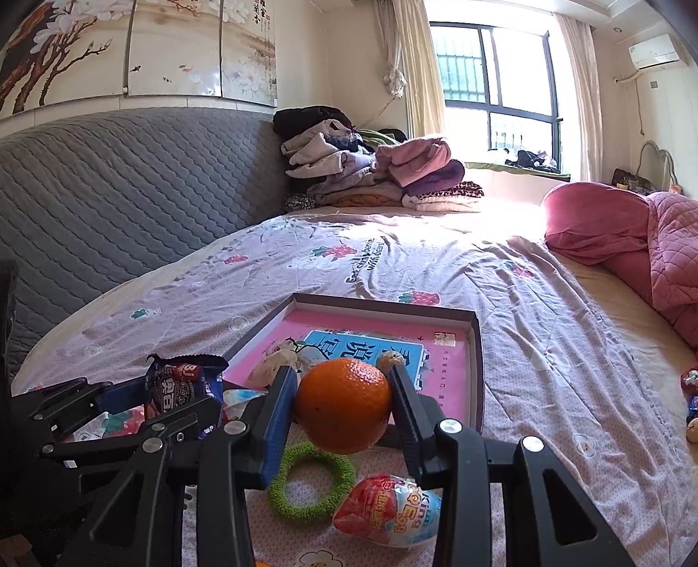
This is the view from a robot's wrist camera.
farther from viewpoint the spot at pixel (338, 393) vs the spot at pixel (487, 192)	The spot at pixel (487, 192)
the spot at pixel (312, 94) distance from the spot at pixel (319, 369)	2703mm
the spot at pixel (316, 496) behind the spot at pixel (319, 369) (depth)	76mm
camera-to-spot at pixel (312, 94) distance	2143mm
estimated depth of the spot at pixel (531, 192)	2318mm
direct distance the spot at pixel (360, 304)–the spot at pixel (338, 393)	355mm
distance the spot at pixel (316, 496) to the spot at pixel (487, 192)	2914mm
